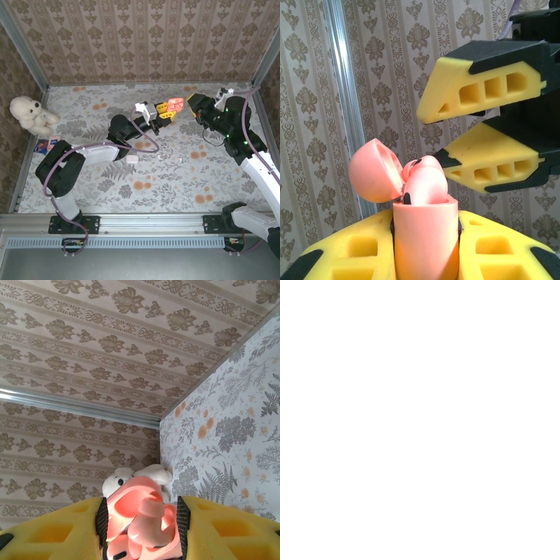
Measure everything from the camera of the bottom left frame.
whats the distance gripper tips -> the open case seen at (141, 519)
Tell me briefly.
Measured from the fingertips, the open case seen at (141, 519) is 2.5 centimetres away.

